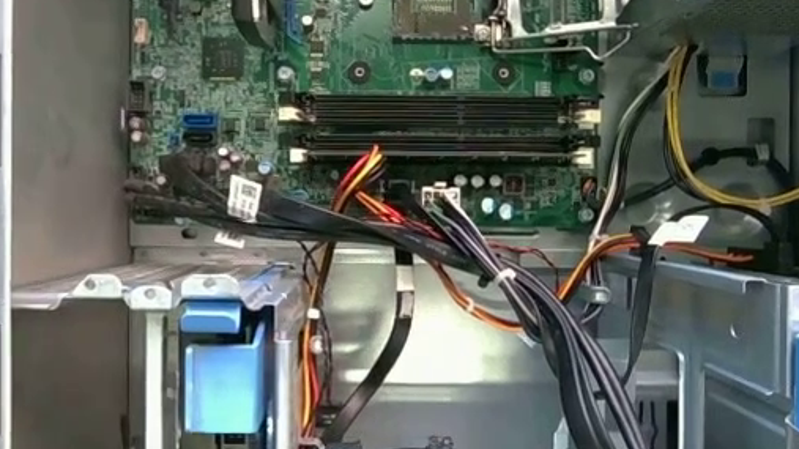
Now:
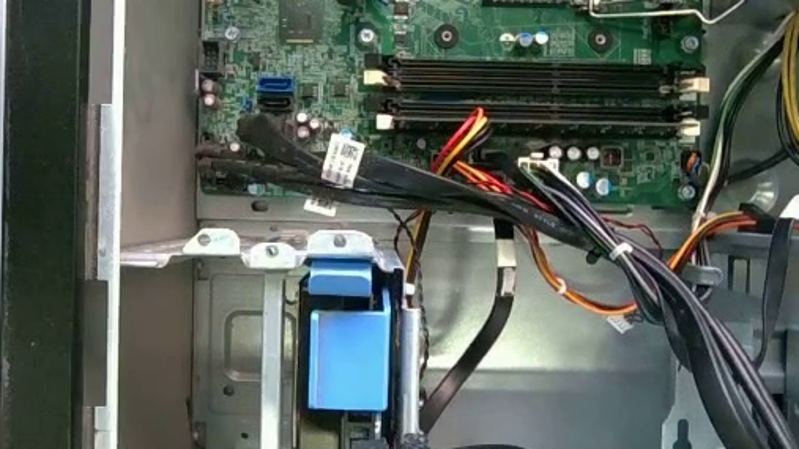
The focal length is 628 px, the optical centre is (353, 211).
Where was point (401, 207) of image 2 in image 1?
[304, 238]
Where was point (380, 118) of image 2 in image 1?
[294, 153]
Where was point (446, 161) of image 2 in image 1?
[344, 195]
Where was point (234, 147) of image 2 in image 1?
[160, 180]
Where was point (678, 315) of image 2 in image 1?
[554, 335]
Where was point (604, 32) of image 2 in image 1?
[507, 66]
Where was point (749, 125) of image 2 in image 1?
[644, 150]
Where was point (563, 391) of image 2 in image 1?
[478, 402]
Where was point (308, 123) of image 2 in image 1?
[229, 157]
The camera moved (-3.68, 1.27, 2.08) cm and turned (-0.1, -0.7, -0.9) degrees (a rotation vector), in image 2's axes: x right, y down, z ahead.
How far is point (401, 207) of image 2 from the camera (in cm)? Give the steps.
In image 1: (304, 238)
Lens distortion: small
With the camera's turn undone = (304, 238) rotated by (0.1, 0.7, 0.9) degrees = (311, 236)
Parallax in x = 311 - 401 = -90 px
Pixels from centre = 311 - 353 = -42 px
Depth = (focal length × move right - pixels from centre × move ahead) / parallax = (628 × (-3.68) - (-42) × 2.08) / (-90) = (-2311.04 - (-87.36)) / (-90) = -2223.68 / (-90) = 24.7 cm
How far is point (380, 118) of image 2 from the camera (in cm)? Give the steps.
In image 1: (294, 153)
Lens distortion: small
With the camera's turn undone = (294, 153) rotated by (0.1, 0.7, 0.9) degrees = (303, 151)
Parallax in x = 303 - 380 = -77 px
Pixels from centre = 303 - 353 = -50 px
Depth = (focal length × move right - pixels from centre × move ahead) / parallax = (628 × (-3.68) - (-50) × 2.08) / (-77) = (-2311.04 - (-104)) / (-77) = -2207.04 / (-77) = 28.7 cm
